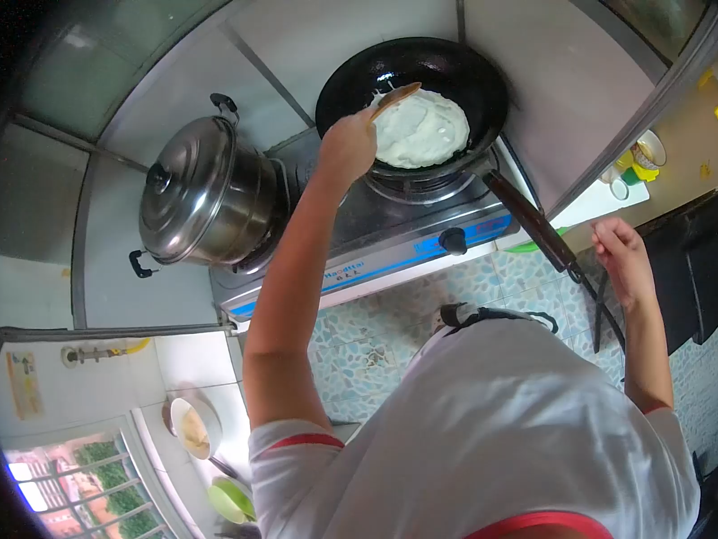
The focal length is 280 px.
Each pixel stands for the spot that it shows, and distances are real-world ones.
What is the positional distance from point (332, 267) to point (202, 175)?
30.8 centimetres

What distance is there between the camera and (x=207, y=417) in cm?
62.9

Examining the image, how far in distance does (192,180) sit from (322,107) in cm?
24.7

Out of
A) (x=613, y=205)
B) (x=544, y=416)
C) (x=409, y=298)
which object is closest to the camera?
(x=544, y=416)

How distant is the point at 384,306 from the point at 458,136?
1017mm

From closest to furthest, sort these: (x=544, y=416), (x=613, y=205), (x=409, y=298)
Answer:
(x=544, y=416), (x=613, y=205), (x=409, y=298)

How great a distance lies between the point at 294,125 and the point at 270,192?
266 millimetres

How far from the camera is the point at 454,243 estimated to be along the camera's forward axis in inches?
19.27

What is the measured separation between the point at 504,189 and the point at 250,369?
37.0 cm

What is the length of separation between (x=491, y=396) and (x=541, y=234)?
0.670 feet

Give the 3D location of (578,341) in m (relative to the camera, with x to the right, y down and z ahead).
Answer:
(1.056, 0.347, 1.002)

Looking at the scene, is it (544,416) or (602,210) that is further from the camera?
(602,210)

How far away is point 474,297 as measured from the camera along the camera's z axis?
4.028 ft

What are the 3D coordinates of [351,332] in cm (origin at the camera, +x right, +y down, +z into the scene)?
(-3.8, 32.0, 139.6)

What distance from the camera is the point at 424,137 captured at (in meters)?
0.452

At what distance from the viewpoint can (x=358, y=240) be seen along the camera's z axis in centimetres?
53.1

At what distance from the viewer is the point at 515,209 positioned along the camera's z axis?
305 mm

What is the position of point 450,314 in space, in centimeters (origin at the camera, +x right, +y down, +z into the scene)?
(15.0, 7.3, 43.5)

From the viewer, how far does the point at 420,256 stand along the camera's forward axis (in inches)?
20.45

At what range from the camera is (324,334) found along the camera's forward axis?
1411 millimetres

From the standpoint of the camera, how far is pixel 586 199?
1.533 ft

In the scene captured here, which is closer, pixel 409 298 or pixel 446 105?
pixel 446 105
